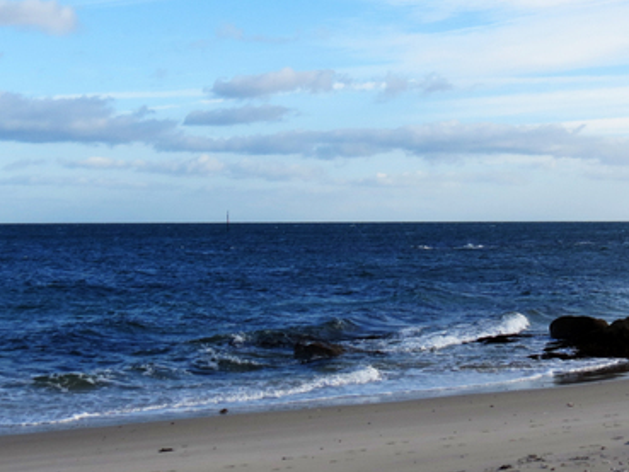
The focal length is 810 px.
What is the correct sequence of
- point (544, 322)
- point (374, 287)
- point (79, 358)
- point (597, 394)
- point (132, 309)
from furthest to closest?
1. point (374, 287)
2. point (132, 309)
3. point (544, 322)
4. point (79, 358)
5. point (597, 394)

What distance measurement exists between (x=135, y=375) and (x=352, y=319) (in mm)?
10935

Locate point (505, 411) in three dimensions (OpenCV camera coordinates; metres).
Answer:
(3.13, 2.89, 13.05)

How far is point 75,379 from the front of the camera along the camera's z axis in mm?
18117

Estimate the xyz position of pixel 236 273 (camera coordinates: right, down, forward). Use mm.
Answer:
(-4933, 2437, 53555)

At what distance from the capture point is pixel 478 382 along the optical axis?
17.0 m

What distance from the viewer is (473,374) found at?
18.1 m

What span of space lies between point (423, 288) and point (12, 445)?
27.1 m

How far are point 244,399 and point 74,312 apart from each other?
56.4 feet

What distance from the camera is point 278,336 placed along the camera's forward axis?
2406 cm

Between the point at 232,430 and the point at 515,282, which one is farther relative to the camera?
the point at 515,282

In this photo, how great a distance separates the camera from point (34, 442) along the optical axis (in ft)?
41.3

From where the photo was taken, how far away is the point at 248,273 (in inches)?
2112

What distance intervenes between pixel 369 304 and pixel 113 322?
1015 cm

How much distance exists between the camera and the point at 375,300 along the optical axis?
112 feet

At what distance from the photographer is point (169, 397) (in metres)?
16.5

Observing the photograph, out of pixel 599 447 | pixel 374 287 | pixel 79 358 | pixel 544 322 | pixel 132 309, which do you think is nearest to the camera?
pixel 599 447

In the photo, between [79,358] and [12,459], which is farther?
[79,358]

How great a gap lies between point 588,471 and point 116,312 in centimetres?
2531

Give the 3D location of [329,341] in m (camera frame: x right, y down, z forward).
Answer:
(0.48, 3.10, 23.94)

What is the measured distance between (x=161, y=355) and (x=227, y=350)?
67.4 inches

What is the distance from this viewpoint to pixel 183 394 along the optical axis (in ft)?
55.3

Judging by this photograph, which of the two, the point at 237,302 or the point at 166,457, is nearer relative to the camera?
the point at 166,457
